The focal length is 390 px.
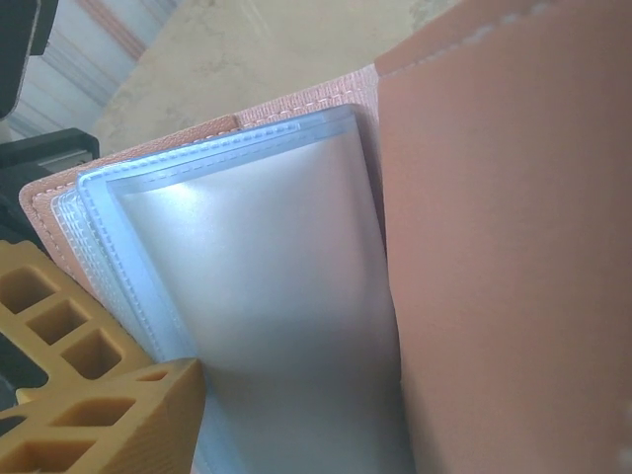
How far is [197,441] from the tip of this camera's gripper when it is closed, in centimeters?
3.5

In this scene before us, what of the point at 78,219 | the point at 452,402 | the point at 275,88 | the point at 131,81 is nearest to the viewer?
the point at 452,402

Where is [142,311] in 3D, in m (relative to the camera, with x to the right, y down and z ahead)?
(-0.039, 0.017, 0.088)

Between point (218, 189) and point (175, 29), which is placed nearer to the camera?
point (218, 189)

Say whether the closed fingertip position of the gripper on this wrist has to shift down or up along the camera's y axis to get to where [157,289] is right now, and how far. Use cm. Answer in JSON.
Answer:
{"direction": "up", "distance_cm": 2.2}

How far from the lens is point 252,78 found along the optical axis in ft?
1.643

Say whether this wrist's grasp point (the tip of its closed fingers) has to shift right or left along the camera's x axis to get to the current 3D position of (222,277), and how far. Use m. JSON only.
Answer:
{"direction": "left", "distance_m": 0.018}

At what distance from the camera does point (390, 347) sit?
84mm

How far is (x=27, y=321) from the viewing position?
0.293 feet

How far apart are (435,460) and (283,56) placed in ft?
1.642

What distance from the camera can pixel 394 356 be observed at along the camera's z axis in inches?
3.37

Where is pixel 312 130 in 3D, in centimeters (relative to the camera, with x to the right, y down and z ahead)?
(0.0, -1.8, 6.9)

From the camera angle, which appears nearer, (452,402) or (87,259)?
(452,402)

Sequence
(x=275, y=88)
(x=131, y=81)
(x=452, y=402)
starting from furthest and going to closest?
1. (x=131, y=81)
2. (x=275, y=88)
3. (x=452, y=402)

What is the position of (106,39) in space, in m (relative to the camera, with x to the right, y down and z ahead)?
(-0.354, -0.334, 0.657)

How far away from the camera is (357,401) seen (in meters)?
0.085

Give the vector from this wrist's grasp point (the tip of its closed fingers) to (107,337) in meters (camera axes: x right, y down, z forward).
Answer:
(-0.052, -0.009, 0.002)

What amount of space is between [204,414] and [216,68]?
54.1cm

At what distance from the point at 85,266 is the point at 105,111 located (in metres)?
0.640

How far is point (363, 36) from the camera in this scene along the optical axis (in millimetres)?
448

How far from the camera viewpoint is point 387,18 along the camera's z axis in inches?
17.50

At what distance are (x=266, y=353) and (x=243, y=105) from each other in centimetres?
45.4

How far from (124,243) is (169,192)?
19 mm

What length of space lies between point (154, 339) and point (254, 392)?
2.8 cm

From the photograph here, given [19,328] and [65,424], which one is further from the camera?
[19,328]

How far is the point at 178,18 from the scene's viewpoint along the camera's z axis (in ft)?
2.153

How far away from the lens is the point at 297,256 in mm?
75
